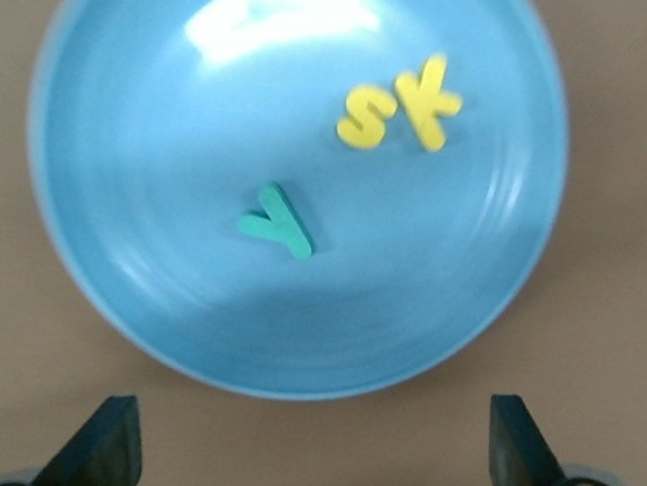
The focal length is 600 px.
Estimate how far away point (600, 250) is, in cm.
26.4
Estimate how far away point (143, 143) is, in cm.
23.4
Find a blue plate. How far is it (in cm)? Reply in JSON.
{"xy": [285, 253], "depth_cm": 25.0}
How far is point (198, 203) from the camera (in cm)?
24.2
